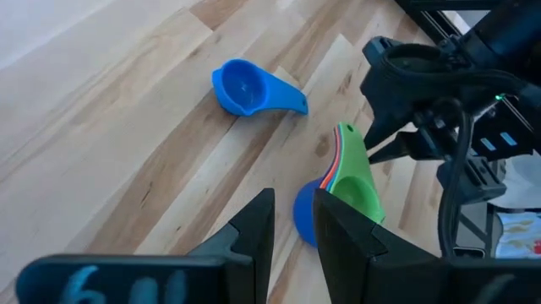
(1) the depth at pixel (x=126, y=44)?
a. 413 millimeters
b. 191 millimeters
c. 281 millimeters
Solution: c.
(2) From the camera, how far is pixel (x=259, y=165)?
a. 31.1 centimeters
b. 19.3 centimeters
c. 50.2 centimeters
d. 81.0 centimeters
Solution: a.
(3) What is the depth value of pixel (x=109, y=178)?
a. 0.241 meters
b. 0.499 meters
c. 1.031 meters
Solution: a.
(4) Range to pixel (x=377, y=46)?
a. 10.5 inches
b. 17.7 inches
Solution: a.
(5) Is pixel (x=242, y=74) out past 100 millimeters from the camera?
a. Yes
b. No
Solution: a.
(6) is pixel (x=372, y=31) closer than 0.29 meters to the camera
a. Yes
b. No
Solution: b.
